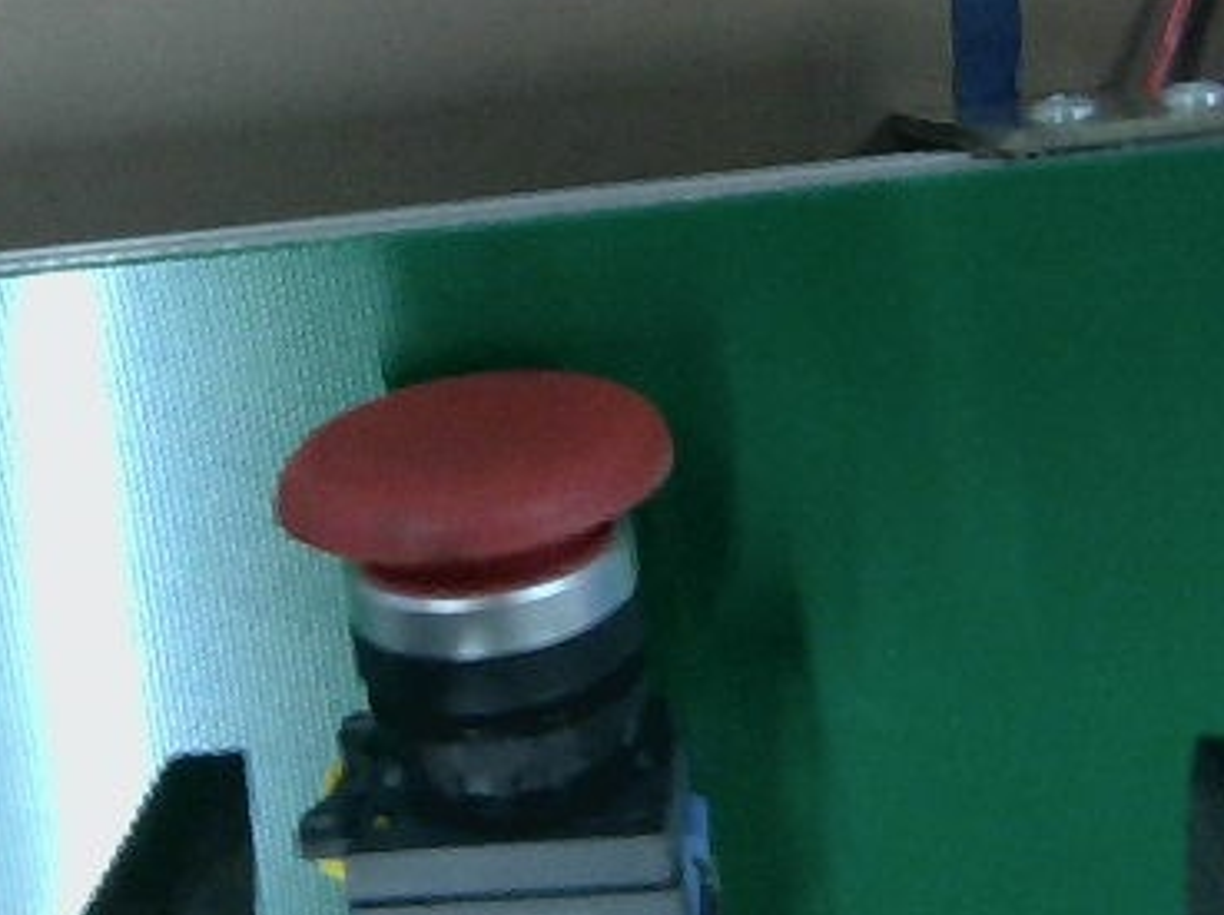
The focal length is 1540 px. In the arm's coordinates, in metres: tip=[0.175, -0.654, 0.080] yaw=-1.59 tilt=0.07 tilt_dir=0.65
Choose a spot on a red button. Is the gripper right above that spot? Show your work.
Red button: pixel (476, 482)
Going straight down, the gripper lands at: (712, 784)
Offset right in the picture: about -0.023 m
Offset up in the picture: about 0.035 m
Picture right, in the arm's axes = (cos(yaw), sin(yaw)) = (cos(-1.59), sin(-1.59)) = (-0.019, -1.000)
Picture up, in the arm's axes = (-sin(yaw), cos(yaw)) = (1.000, -0.019)
Move = offset right * picture right + offset up * picture up = -0.023 * (-0.019, -1.000) + 0.035 * (1.000, -0.019) = (0.035, 0.022) m
Target = tip + move = (0.175, -0.654) + (0.035, 0.022) = (0.210, -0.632) m
Length of the move = sqrt(0.035^2 + 0.022^2) = 0.041 m
Lined up (within 0.02 m)? 0.041 >= 0.02, so no
